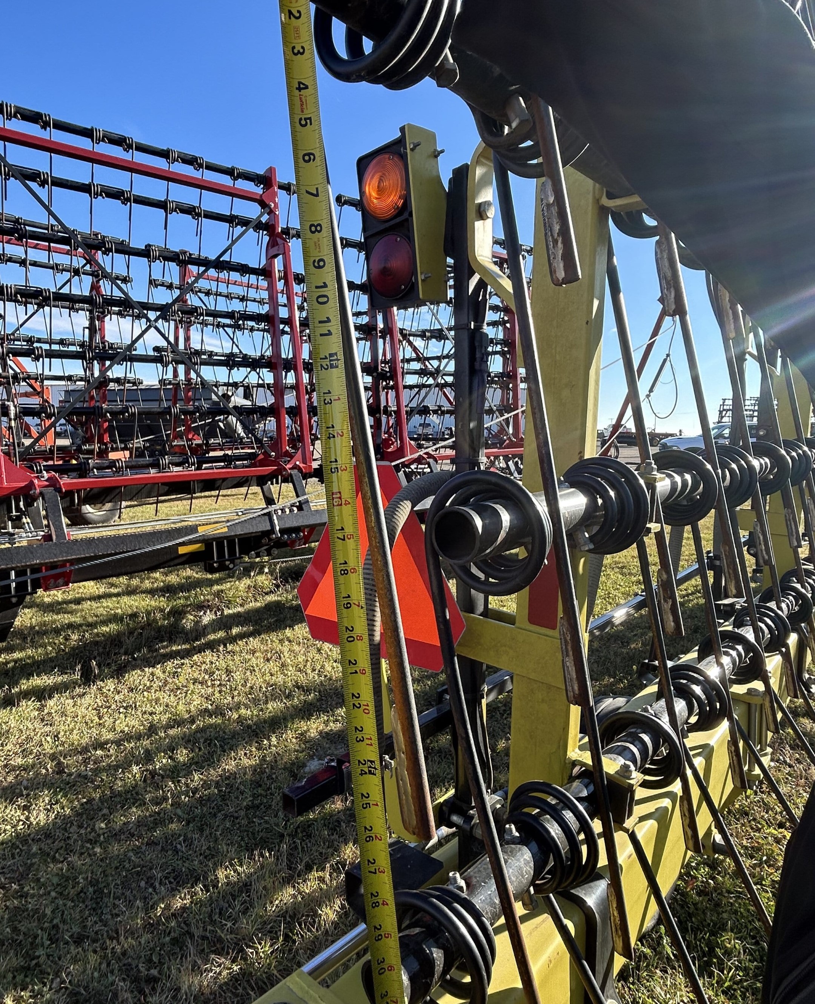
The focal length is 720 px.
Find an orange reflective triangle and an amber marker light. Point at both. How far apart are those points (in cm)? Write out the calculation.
Orange reflective triangle: at (406, 585), depth ≈ 110.8 cm
Amber marker light: at (385, 186), depth ≈ 109.6 cm
Gap in the image plane ≈ 61.1 cm
Depth gap = 110.8 - 109.6 = 1.2 cm
Total distance = sqrt(gap in the image plane^2 + depth gap^2) = sqrt(61.1^2 + 1.2^2) = 61.1 cm
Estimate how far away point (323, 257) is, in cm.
65.0
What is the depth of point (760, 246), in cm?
69.1
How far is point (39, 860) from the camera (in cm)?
156.5
